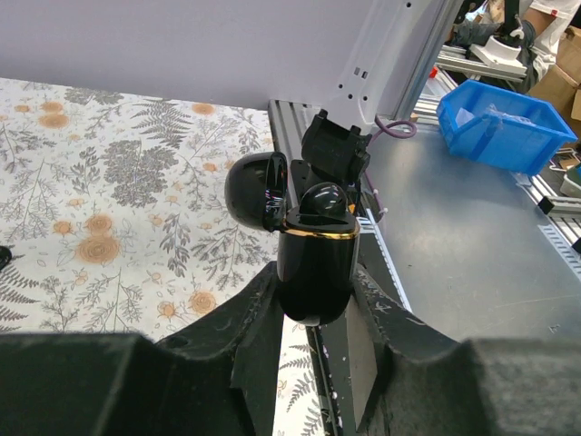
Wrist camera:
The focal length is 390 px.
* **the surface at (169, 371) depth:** 0.044 meters
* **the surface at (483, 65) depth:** 1.236 meters
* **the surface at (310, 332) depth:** 0.446 meters
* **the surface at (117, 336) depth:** 0.036 meters
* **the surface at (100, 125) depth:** 0.644 meters
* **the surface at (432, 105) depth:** 0.967 meters
